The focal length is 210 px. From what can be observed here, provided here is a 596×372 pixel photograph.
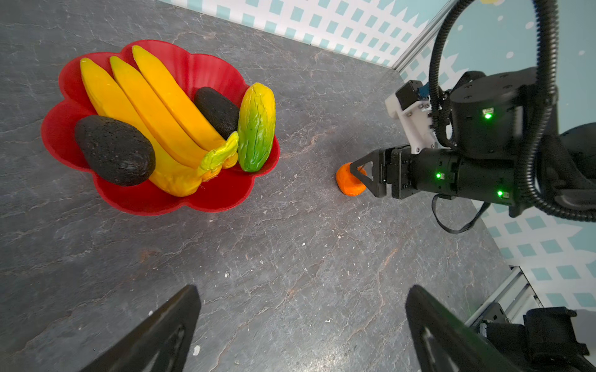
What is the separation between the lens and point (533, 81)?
165mm

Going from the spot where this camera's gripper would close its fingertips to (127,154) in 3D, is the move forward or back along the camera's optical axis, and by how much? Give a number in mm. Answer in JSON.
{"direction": "forward", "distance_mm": 95}

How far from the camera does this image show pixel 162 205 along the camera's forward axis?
0.731ft

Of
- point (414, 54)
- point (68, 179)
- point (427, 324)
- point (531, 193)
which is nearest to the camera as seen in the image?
point (427, 324)

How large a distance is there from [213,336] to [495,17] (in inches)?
37.22

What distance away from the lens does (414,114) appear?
288 millimetres

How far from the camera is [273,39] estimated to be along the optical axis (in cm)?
51.6

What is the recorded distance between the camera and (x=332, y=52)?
2.049 feet

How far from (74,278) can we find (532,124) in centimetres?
43.0

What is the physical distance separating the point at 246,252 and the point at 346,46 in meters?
0.680

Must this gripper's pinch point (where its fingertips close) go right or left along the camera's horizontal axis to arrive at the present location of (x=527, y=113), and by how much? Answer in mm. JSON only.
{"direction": "right", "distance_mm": 185}

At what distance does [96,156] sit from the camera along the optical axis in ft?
0.610

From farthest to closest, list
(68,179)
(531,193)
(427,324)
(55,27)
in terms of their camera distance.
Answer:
(55,27) → (68,179) → (531,193) → (427,324)

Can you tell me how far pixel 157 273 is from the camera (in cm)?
23.3

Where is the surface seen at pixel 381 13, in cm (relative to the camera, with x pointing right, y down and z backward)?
(23.6, -46.4, -62.2)

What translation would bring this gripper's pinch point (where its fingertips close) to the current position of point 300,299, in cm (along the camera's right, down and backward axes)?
(0.0, 10.6, -19.6)

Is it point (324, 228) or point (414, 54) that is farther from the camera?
point (414, 54)

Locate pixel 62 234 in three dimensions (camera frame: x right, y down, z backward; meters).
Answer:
(-0.244, 0.053, -0.212)

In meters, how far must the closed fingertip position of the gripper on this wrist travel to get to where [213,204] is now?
0.183

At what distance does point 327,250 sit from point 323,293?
60 millimetres

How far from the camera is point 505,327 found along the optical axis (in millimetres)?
391

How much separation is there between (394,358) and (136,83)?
1.664 ft

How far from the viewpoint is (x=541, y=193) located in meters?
0.188

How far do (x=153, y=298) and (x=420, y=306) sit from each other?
0.850ft

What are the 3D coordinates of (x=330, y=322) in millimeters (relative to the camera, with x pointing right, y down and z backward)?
(41, 190, -295)

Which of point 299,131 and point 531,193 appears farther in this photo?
point 299,131

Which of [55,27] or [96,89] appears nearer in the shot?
[96,89]
